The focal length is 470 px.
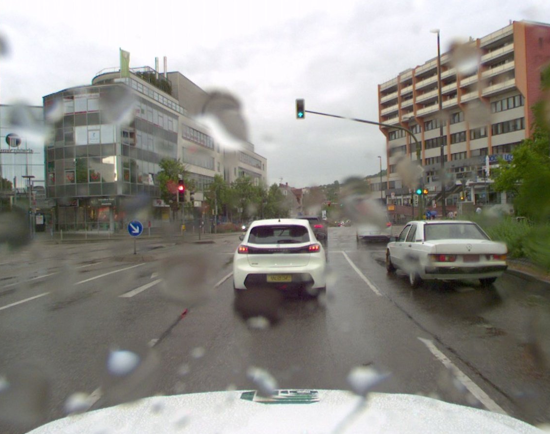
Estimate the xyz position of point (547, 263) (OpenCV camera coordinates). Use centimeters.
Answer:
(599, 100, 1050)

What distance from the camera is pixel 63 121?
175 ft

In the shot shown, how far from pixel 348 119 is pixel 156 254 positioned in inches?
472

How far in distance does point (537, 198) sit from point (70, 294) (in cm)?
2228

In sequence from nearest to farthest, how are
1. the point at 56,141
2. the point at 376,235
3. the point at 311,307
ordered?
1. the point at 311,307
2. the point at 376,235
3. the point at 56,141

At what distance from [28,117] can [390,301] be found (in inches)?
2507

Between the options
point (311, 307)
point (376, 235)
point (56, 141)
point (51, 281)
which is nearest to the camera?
point (311, 307)

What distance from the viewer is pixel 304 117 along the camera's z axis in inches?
917

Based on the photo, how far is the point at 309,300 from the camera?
8171mm

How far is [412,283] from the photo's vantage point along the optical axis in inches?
373

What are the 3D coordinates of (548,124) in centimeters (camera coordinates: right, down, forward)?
(2637, -883, 4587)

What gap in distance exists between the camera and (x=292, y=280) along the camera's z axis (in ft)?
26.5

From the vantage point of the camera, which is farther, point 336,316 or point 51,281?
point 51,281

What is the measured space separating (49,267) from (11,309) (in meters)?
7.09

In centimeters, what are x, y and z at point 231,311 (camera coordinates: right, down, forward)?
(-73, 155, 795)

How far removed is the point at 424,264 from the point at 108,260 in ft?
38.4

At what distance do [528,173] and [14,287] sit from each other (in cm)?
2339

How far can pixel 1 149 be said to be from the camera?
5900cm

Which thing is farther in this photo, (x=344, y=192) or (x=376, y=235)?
(x=376, y=235)

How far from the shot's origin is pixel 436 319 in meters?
8.52

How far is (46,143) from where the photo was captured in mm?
54985

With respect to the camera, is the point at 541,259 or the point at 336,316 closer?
the point at 336,316

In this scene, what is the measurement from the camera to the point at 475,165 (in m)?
76.6
